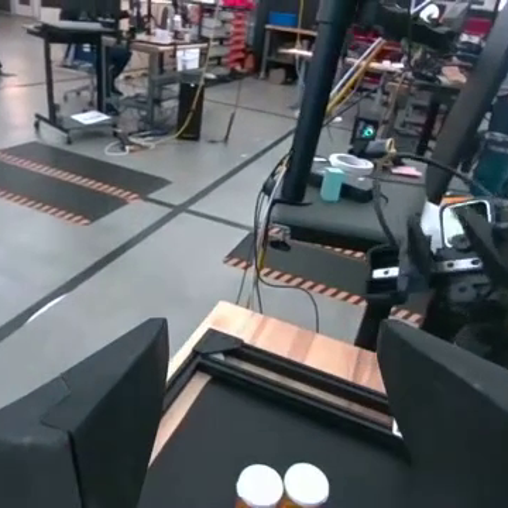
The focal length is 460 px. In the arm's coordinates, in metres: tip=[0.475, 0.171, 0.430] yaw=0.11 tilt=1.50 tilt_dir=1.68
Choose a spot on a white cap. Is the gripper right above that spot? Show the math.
White cap: pixel (306, 484)
Going straight down, the gripper lands: below the picture
Gap right in the picture ≈ 0.100 m
Gap up in the picture ≈ 0.235 m
Picture right, in the arm's axes = (cos(yaw), sin(yaw)) = (cos(0.11), sin(0.11)) = (0.994, 0.110)
Picture up, in the arm's axes = (-sin(yaw), cos(yaw)) = (-0.110, 0.994)
Move = gap right × picture right + gap up × picture up = 0.100 × (0.994, 0.110) + 0.235 × (-0.110, 0.994) = (0.074, 0.245) m
New position = tip + move = (0.475, 0.171) + (0.074, 0.245) = (0.549, 0.416) m
Distance to move = √(0.074² + 0.245²) = 0.256 m
Lined up (within 0.02 m)? 0.256 ≥ 0.02, so no
